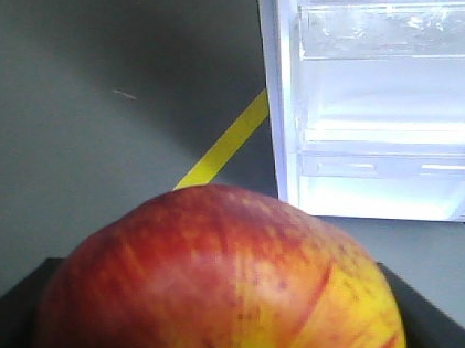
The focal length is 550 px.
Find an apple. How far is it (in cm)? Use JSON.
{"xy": [220, 318], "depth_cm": 8.5}
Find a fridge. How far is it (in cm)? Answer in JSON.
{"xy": [415, 31], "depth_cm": 50.7}
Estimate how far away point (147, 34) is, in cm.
150.0
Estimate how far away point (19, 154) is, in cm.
137.8
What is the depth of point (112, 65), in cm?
146.8
